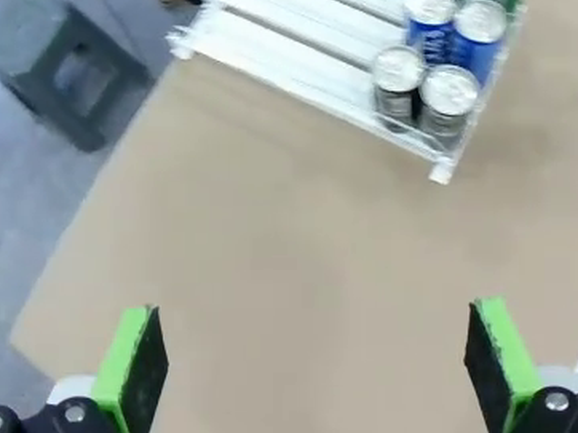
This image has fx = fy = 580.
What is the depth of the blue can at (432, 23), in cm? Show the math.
True size: about 4.5 cm
Edges: (407, 23), (452, 23)
Apparent size = 452 - 407 = 45 px
Depth = focal length * true size / apparent size = 580 * 4.5 / 45 = 58.0 cm
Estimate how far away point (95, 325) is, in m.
0.617
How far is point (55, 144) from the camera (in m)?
1.733
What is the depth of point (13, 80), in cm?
135.8
